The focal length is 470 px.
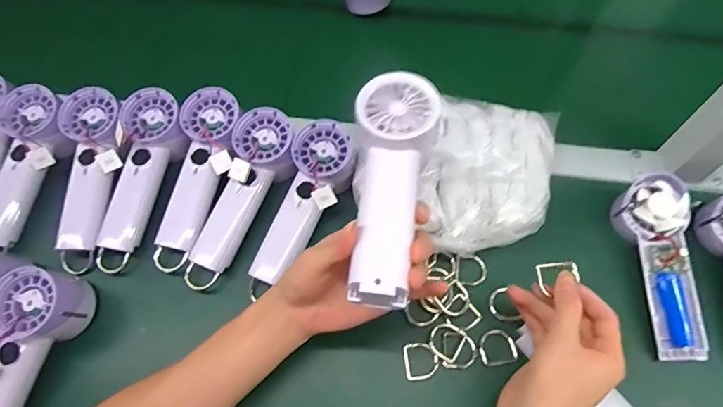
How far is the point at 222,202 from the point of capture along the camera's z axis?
480mm

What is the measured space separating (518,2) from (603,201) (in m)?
0.52

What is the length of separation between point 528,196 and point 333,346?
243 millimetres

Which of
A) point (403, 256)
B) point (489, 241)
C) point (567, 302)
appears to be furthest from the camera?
point (489, 241)

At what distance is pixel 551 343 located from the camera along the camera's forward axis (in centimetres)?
35.0

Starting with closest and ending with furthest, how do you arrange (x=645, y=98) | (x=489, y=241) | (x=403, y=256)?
(x=403, y=256)
(x=489, y=241)
(x=645, y=98)

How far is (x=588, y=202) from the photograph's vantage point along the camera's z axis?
52.1 centimetres

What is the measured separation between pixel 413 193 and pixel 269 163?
203 millimetres

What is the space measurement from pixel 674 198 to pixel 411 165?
29.1 centimetres

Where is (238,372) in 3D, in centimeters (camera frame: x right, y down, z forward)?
(-10.1, 13.8, 38.2)

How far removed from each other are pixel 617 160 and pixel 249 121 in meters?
0.41

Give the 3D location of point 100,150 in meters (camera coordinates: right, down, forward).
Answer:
(-0.270, -0.055, 0.484)

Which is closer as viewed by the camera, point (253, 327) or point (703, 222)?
point (253, 327)

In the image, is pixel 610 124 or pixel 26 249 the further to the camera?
pixel 610 124

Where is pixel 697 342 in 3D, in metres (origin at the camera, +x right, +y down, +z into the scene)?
(0.307, 0.127, 0.427)

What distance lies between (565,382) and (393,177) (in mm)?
193

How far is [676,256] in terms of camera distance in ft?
1.48

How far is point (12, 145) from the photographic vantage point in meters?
0.48

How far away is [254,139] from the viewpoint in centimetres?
49.0

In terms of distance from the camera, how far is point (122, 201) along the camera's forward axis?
481 millimetres

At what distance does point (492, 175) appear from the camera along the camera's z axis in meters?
0.47

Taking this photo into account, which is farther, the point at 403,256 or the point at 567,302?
the point at 567,302

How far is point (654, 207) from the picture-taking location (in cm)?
45.4
